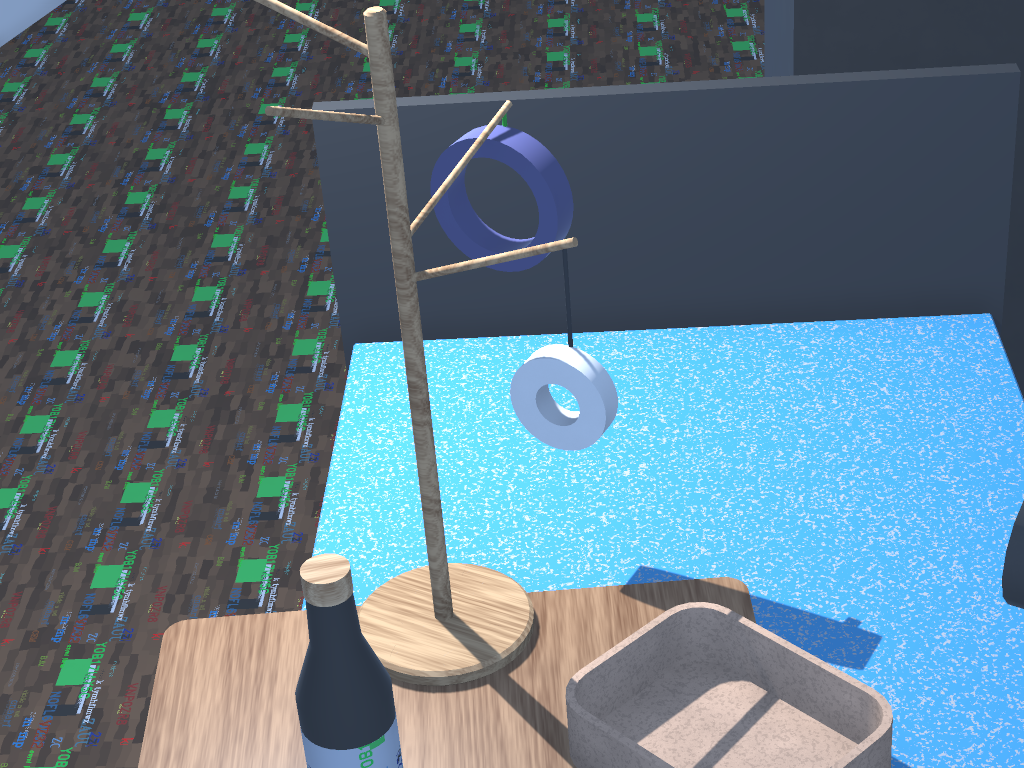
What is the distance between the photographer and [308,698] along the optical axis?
3.757ft

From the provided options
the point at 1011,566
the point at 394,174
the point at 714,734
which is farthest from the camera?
the point at 714,734

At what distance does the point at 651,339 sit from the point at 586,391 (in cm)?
56.6

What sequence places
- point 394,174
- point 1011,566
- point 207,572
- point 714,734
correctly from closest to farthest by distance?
point 1011,566
point 394,174
point 714,734
point 207,572

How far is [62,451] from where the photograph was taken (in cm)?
343.5

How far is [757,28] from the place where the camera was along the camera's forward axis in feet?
16.26

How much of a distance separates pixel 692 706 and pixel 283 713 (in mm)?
294

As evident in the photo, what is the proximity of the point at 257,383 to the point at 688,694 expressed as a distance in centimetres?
234.3

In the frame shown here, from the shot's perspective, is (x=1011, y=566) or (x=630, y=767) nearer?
(x=1011, y=566)

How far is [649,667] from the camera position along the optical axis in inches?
52.86

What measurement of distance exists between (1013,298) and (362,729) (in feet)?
5.28

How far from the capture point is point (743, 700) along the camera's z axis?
1.33m

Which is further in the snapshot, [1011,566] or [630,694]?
[630,694]

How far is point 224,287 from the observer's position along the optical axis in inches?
154.83

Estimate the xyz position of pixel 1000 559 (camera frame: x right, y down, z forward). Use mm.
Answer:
(376, 135, 1452)

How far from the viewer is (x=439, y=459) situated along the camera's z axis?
5.333 ft

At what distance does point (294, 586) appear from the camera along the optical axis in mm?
3040

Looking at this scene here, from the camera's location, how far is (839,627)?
1396 millimetres

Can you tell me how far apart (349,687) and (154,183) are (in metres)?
3.41

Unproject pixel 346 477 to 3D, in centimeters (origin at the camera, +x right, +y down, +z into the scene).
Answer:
(-14.2, 8.0, 161.2)

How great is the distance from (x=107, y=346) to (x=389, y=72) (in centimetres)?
267.3

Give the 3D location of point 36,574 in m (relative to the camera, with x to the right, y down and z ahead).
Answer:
(-0.787, 0.315, 3.118)
